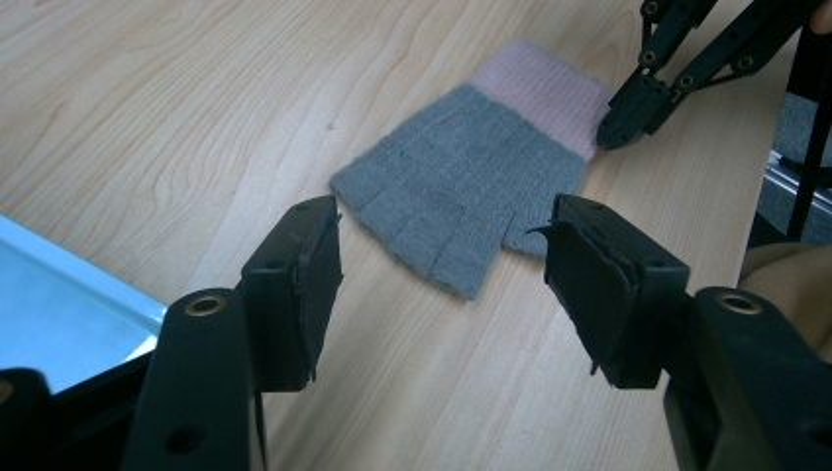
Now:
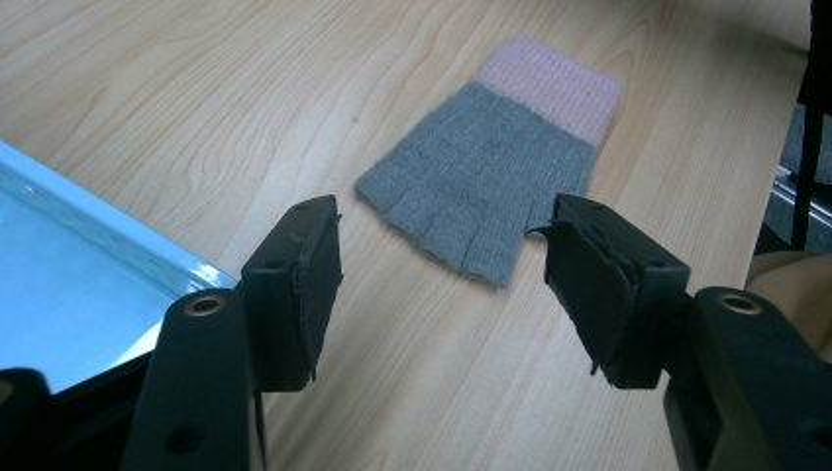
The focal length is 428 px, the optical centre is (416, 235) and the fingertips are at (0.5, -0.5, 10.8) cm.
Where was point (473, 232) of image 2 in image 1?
[446, 238]
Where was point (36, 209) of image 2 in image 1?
out of view
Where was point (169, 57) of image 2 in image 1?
[133, 67]
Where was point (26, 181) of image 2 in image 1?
out of view
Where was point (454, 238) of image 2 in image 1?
[425, 243]
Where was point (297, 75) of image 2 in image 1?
[268, 81]
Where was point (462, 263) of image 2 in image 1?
[430, 270]
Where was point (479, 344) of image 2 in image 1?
[465, 359]
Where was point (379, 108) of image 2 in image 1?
[355, 114]
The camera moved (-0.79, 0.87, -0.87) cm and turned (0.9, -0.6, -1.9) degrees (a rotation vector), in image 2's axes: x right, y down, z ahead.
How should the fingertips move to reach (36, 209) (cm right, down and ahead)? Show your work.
Same point in image 1: out of view, so can't triangulate
Estimated depth ~ 19.4 cm
Right of the camera ~ -17.4 cm
Down from the camera ~ -1.2 cm
Offset = (right, down, depth) - fingertips = (-17.4, -1.2, 19.4) - (0.5, -0.5, 10.8) = (-17.9, -0.7, 8.6) cm
Is that point where the fingertips would close? no
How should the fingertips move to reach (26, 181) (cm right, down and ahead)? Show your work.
Same point in image 1: out of view, so can't triangulate
Estimated depth ~ 12.5 cm
Right of the camera = (x - centre x) * depth / focal length = (26 - 416) * 12.5 / 428 = -11.4 cm
Down from the camera = (y - centre y) * depth / focal length = (181 - 235) * 12.5 / 428 = -1.6 cm
Offset = (right, down, depth) - fingertips = (-11.4, -1.6, 12.5) - (0.5, -0.5, 10.8) = (-11.9, -1.1, 1.7) cm
Is that point where the fingertips would close? no
